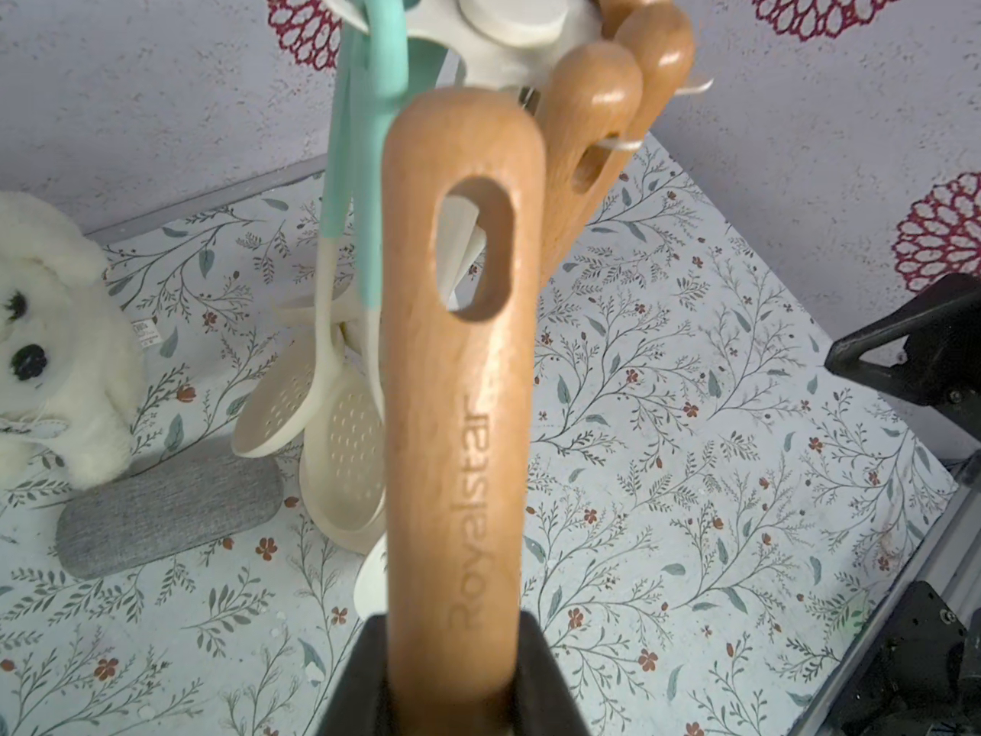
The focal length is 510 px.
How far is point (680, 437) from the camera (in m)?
0.550
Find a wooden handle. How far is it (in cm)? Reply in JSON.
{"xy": [464, 146], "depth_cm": 6.2}
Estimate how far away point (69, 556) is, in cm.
36.7
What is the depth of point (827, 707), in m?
0.472
